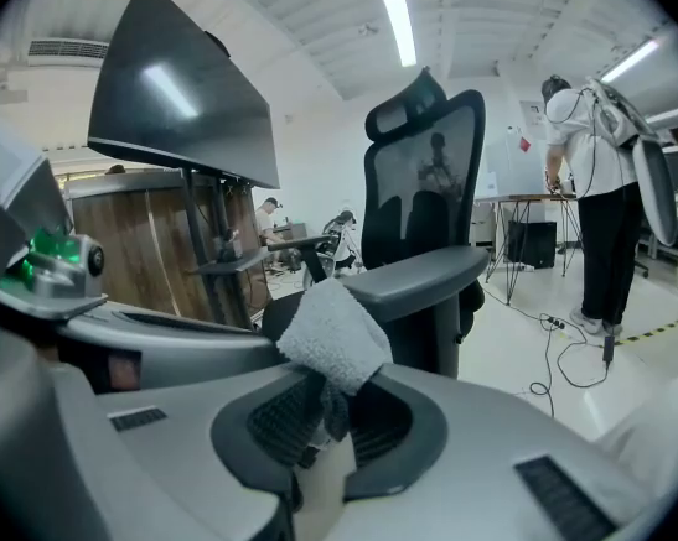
(1) Point to the grey cloth, then give the depth in mm.
Solution: (x=332, y=332), 92 millimeters
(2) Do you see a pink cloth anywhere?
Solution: no
